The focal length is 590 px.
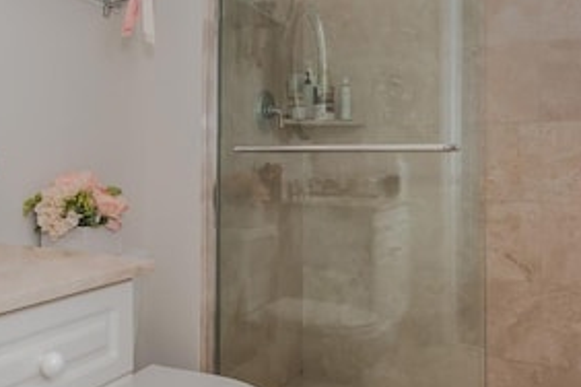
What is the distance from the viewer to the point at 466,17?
6.05 ft

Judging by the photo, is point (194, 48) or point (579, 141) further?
point (579, 141)

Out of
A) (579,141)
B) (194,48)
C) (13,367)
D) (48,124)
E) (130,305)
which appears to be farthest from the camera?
(579,141)

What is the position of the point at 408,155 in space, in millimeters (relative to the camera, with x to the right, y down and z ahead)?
(338, -121, 1919)

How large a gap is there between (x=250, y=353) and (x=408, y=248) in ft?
2.03

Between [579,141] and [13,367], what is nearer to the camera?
[13,367]

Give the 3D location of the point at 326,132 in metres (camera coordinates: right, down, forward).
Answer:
(0.10, -0.21, 2.06)

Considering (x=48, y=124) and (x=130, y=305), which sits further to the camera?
(x=48, y=124)

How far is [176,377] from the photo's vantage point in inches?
61.9

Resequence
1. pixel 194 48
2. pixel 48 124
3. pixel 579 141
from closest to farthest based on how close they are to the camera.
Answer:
pixel 48 124
pixel 194 48
pixel 579 141

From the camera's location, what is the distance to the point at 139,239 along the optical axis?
191cm

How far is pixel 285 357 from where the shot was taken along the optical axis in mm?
2137

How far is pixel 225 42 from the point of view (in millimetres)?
1944

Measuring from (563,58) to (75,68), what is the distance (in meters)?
1.77

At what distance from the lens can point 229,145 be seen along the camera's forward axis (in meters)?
1.97

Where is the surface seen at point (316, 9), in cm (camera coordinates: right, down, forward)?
(7, -63, 205)

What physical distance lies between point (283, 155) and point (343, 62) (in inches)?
14.5

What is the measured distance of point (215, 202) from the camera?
193 cm

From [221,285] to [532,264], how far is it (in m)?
1.20

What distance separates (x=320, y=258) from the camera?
2.18 m

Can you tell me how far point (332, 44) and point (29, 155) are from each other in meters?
1.08

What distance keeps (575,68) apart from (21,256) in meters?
2.11

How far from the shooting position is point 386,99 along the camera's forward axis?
6.41 feet
